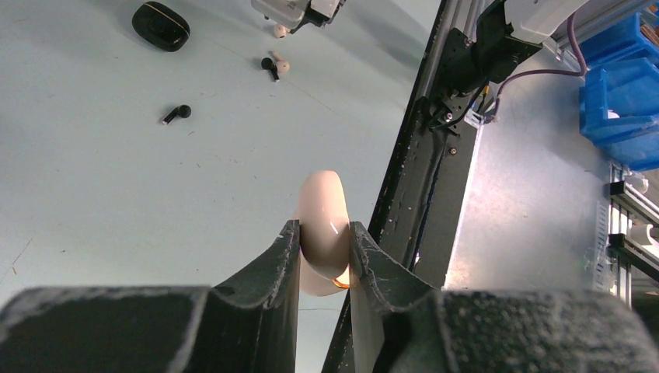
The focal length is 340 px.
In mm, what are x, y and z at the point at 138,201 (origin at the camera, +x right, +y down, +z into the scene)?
(-194, 15, 333)

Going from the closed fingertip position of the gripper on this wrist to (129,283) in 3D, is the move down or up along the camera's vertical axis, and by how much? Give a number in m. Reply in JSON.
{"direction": "down", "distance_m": 0.072}

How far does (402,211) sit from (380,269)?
15.10 inches

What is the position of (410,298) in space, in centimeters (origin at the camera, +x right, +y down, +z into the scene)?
(1.7, 2.4, 7.1)

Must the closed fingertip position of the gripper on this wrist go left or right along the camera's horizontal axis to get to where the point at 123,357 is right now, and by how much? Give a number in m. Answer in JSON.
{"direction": "left", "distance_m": 0.017}

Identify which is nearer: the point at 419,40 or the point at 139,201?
the point at 139,201

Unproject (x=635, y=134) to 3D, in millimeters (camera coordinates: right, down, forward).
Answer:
(594, -102, 649)

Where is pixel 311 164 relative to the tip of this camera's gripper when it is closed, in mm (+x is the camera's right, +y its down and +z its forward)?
(-25, -48, 275)

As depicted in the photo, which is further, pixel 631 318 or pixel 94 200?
pixel 94 200

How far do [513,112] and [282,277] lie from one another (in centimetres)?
66.7

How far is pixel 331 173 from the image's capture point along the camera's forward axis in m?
0.159

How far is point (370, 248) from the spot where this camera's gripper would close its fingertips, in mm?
42

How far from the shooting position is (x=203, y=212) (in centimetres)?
35.7

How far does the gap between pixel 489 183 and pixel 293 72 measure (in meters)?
0.366

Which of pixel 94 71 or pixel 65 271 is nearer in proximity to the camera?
pixel 65 271

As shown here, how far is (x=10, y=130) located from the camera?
301 mm

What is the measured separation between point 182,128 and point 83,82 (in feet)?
0.330

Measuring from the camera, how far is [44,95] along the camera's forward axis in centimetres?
31.7

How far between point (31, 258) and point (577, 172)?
85.9 cm

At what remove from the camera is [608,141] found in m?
0.692

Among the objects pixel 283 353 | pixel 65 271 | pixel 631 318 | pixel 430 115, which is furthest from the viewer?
pixel 430 115

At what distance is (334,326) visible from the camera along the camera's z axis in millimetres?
392

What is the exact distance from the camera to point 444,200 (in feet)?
1.643

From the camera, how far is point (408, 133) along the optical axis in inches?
19.98

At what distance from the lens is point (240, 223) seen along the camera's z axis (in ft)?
1.217

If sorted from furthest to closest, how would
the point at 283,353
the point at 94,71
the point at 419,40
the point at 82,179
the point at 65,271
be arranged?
the point at 419,40 → the point at 94,71 → the point at 82,179 → the point at 65,271 → the point at 283,353

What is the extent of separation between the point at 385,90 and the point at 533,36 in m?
0.198
